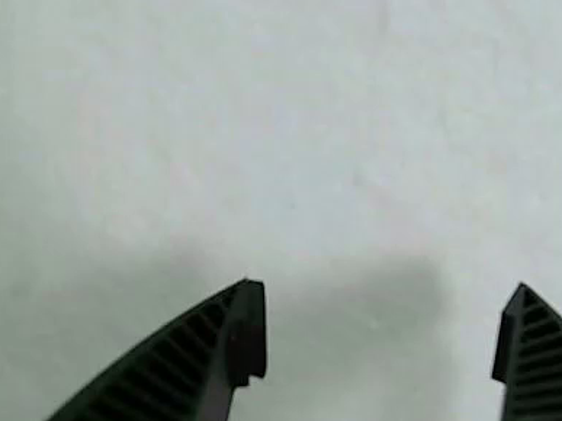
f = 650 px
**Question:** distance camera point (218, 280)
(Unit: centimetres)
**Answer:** Point (218, 280) sits about 14.1 centimetres away.

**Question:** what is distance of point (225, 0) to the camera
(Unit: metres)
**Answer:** 0.149 metres.

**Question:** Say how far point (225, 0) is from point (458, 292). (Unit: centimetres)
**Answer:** Roughly 8.3 centimetres.

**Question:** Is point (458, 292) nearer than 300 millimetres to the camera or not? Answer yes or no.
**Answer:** yes

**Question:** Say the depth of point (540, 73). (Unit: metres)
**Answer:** Maybe 0.141 metres.

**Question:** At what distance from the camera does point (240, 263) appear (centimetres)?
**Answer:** Close to 14.1 centimetres.

